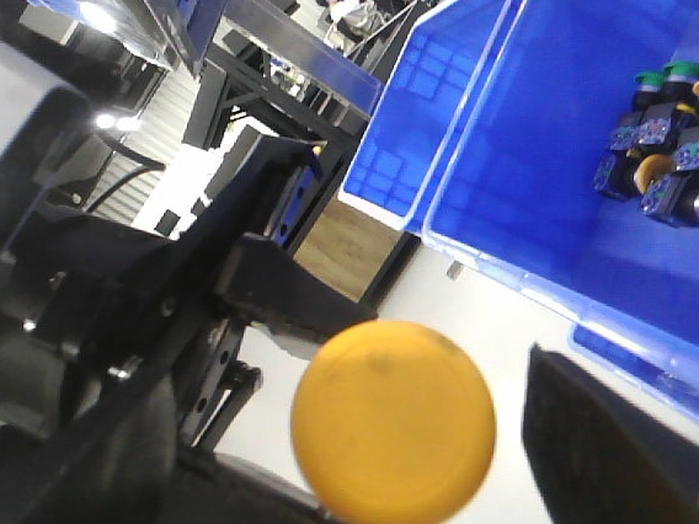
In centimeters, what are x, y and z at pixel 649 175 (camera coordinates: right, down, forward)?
(25.1, -7.3, 51.5)

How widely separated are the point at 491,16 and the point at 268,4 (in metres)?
0.369

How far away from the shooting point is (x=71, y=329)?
0.484 ft

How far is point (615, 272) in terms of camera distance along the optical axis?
55.6 centimetres

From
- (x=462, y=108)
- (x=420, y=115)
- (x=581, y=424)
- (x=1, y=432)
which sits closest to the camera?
(x=581, y=424)

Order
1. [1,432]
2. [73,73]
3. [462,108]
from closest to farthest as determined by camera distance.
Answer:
[73,73], [1,432], [462,108]

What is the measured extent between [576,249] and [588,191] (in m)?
0.058

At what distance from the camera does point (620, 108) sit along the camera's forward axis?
1.937 feet

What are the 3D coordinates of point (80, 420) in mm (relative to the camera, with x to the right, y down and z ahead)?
(-40, 24, 92)

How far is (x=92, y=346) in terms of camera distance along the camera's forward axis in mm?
149

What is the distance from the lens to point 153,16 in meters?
0.503

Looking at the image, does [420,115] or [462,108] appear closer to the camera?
[462,108]

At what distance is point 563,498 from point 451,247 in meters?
0.398

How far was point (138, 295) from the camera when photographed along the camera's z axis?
0.530 feet

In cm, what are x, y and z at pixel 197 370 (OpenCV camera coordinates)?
(-4.4, 3.2, 17.7)

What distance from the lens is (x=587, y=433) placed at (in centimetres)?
9.2

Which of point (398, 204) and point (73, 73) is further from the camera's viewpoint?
point (398, 204)

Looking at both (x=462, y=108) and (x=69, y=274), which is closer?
(x=69, y=274)

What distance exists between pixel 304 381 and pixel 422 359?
0.023 m

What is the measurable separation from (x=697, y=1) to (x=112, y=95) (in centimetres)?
59.1

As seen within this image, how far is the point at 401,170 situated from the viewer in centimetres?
100.8

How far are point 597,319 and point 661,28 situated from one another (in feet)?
1.346

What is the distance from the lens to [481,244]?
0.589 m
